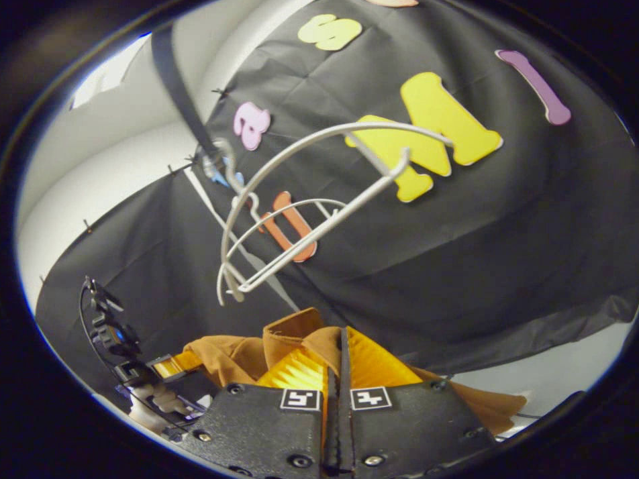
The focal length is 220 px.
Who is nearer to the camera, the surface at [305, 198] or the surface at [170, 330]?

surface at [305, 198]

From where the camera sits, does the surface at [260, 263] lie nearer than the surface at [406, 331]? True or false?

False

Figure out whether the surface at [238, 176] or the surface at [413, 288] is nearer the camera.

surface at [413, 288]

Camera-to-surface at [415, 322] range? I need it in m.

0.75

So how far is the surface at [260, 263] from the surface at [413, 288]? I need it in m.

0.76

